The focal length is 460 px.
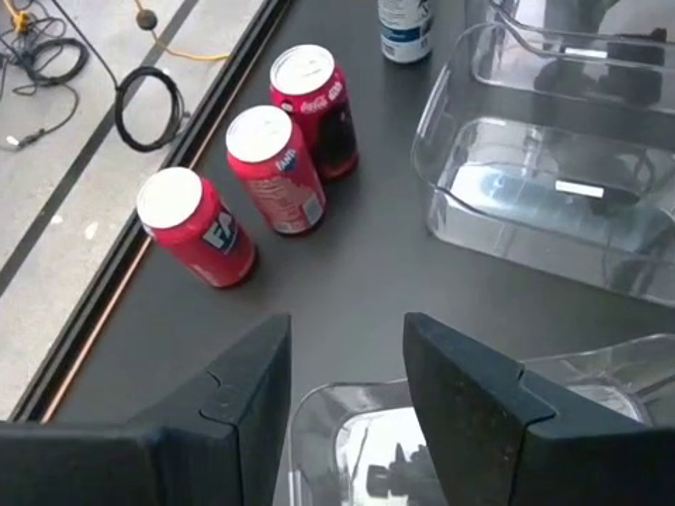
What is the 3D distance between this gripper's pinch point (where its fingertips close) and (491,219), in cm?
28.5

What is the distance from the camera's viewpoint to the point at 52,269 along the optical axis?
5.238 feet

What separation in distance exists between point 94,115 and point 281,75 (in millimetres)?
1859

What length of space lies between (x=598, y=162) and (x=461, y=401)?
43.7 centimetres

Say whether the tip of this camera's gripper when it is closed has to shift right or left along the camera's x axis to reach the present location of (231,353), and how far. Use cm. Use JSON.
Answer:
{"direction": "left", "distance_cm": 2.3}

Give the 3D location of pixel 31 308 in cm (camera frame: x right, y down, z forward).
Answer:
(-108.5, 19.7, 154.0)

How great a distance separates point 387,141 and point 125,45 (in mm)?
1994

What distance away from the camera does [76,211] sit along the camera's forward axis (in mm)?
1686

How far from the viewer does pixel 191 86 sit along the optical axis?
1.794 m

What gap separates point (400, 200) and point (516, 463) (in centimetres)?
40.4

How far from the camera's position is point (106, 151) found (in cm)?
178.8

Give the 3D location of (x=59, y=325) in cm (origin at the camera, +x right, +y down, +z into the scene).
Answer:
(-95.0, 24.8, 149.2)

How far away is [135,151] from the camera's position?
5.763ft

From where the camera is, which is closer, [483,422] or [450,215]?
[483,422]

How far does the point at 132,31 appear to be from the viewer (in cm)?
203.5

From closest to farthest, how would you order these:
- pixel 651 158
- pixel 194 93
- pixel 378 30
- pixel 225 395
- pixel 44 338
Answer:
pixel 225 395 < pixel 651 158 < pixel 378 30 < pixel 44 338 < pixel 194 93

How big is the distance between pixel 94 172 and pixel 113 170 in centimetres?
8.4

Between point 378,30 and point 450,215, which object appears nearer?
point 450,215

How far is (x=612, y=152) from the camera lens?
442 mm

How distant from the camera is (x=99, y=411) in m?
0.412

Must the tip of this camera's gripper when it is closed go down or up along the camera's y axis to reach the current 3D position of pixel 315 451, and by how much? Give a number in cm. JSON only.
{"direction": "down", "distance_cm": 14.4}

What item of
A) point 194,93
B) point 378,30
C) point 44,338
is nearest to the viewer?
point 378,30

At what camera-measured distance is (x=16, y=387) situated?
1.426m

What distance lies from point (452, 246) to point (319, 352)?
0.156 meters

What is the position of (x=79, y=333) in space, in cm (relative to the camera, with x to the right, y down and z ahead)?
(-25.7, 8.1, 43.7)

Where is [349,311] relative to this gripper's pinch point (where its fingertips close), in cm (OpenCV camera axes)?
(0.7, 3.3, 30.9)

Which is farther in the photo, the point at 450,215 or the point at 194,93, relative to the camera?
the point at 194,93
